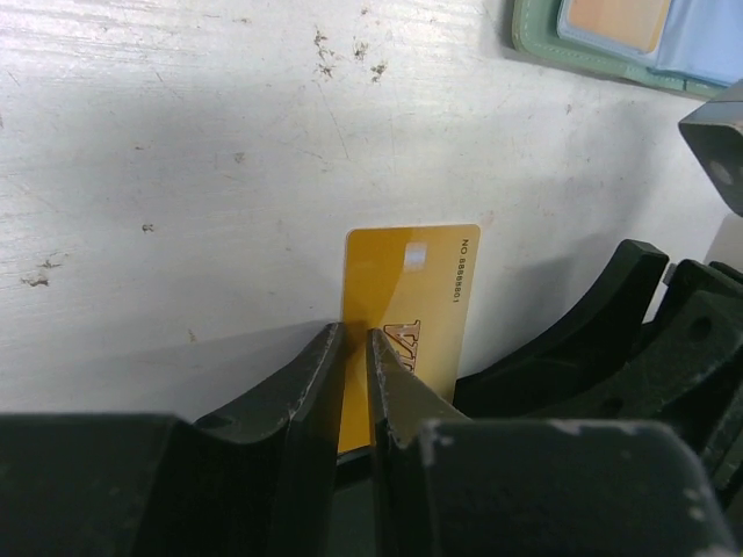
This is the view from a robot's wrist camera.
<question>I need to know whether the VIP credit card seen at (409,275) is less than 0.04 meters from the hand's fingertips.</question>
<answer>Yes.</answer>
